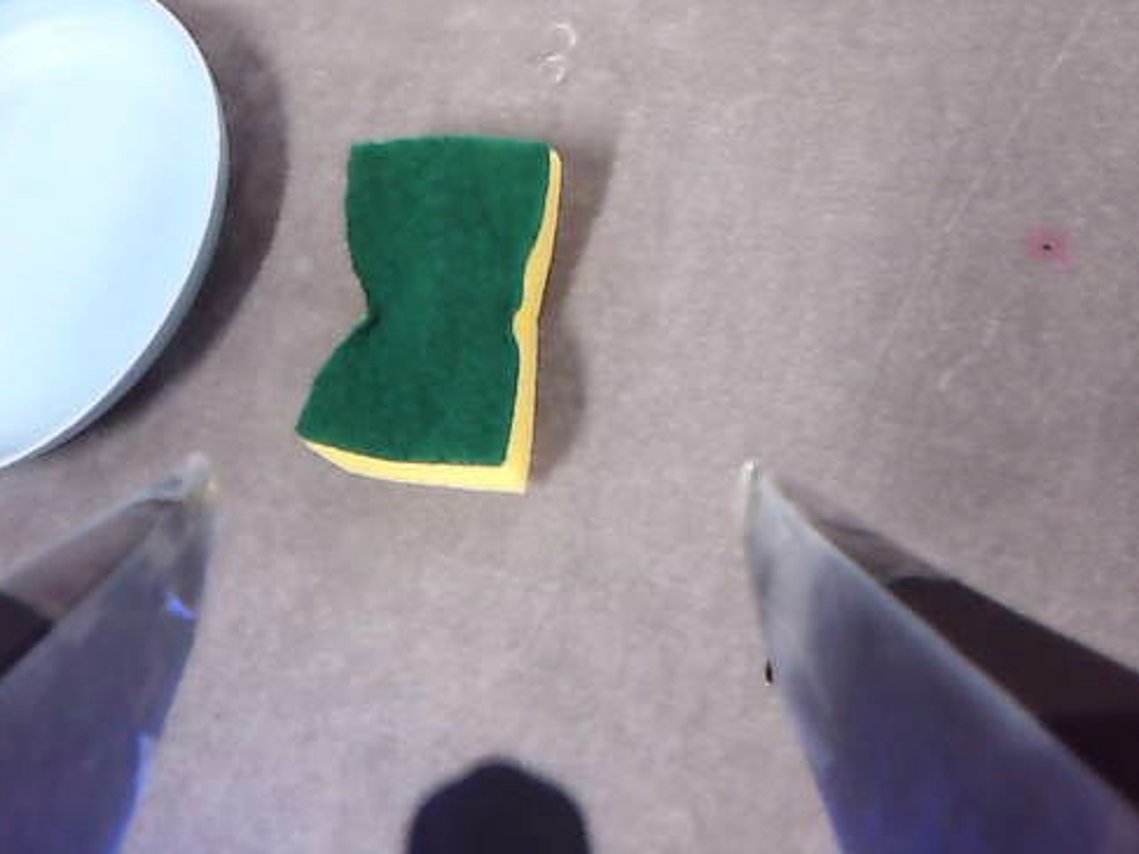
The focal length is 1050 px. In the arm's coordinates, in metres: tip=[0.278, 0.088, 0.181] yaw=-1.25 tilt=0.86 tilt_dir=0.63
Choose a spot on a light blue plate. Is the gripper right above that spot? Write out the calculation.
Light blue plate: at (8, 232)
Spot straight below the gripper: (686, 645)
Error right in the picture ~ -0.249 m
Error up in the picture ~ 0.159 m
Picture right, in the arm's axes = (cos(yaw), sin(yaw)) = (cos(-1.25), sin(-1.25)) = (0.315, -0.949)
Picture up, in the arm's axes = (-sin(yaw), cos(yaw)) = (0.949, 0.315)
Move = error right * picture right + error up * picture up = -0.249 * (0.315, -0.949) + 0.159 * (0.949, 0.315) = (0.072, 0.286) m
New position = tip + move = (0.278, 0.088) + (0.072, 0.286) = (0.350, 0.374) m
Distance to move = sqrt(0.072**2 + 0.286**2) = 0.295 m
Lined up (within 0.02 m)? 0.295 >= 0.02, so no
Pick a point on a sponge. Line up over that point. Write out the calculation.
Sponge: at (424, 398)
Spot straight below the gripper: (686, 645)
Error right in the picture ~ -0.063 m
Error up in the picture ~ 0.063 m
Picture right, in the arm's axes = (cos(yaw), sin(yaw)) = (cos(-1.25), sin(-1.25)) = (0.315, -0.949)
Picture up, in the arm's axes = (-sin(yaw), cos(yaw)) = (0.949, 0.315)
Move = error right * picture right + error up * picture up = -0.063 * (0.315, -0.949) + 0.063 * (0.949, 0.315) = (0.040, 0.080) m
New position = tip + move = (0.278, 0.088) + (0.040, 0.080) = (0.318, 0.168) m
Distance to move = sqrt(0.040**2 + 0.080**2) = 0.089 m
Lined up to begin with (within 0.02 m)? 0.089 >= 0.02, so no
